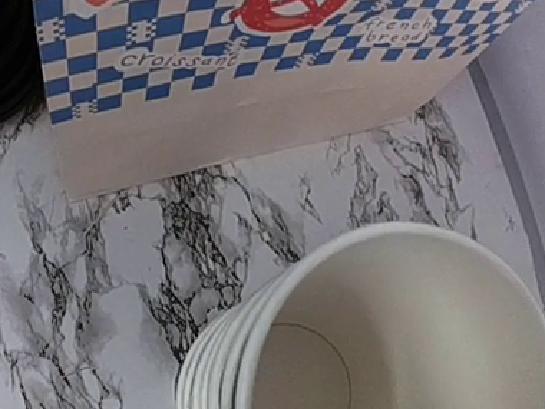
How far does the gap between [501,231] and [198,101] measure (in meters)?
0.300

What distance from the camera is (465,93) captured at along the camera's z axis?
449mm

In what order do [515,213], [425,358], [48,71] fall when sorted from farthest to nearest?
[515,213] → [48,71] → [425,358]

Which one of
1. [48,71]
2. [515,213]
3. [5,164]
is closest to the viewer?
[48,71]

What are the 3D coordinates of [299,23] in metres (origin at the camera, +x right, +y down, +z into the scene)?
(0.012, -0.082, 0.214)

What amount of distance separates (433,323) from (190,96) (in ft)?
0.529

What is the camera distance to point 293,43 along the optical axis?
0.232 metres

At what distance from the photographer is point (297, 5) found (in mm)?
198

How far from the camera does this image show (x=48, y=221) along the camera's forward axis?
0.291m

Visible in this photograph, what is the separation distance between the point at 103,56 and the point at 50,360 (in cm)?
18.7

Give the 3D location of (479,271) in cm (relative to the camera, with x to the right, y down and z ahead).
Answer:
(5.3, 1.7, 11.9)

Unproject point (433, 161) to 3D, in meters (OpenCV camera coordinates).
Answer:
(0.138, -0.036, 0.407)

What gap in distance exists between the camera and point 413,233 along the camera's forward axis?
0.113 meters

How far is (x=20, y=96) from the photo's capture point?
27.7 centimetres

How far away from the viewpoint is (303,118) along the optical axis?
1.050 ft

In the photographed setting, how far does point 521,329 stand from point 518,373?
0.014 m

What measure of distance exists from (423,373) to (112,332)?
20.3cm

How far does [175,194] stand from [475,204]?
0.255 metres

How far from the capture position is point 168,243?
0.313 metres

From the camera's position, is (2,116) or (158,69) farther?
(2,116)

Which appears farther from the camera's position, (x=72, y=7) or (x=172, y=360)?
(x=172, y=360)

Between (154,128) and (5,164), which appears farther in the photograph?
(5,164)

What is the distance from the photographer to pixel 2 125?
0.979ft
